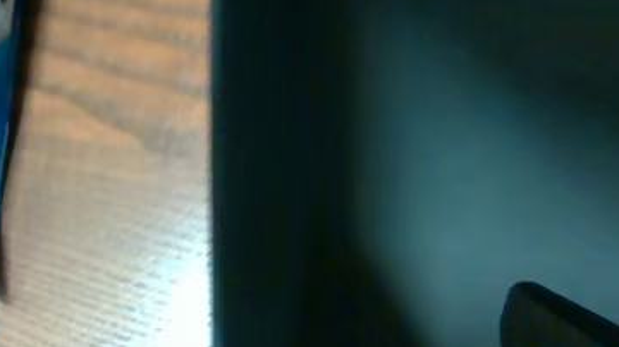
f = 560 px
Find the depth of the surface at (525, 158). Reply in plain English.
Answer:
The camera is 16 centimeters from the surface at (525, 158).
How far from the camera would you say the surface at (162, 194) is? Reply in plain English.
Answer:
The camera is 19 centimeters from the surface at (162, 194).
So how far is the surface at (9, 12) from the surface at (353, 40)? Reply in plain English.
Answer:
12 centimeters or so.
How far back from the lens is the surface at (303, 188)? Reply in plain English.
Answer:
Maybe 17 centimeters.
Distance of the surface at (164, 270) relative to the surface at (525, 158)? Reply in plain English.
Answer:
~12 centimeters
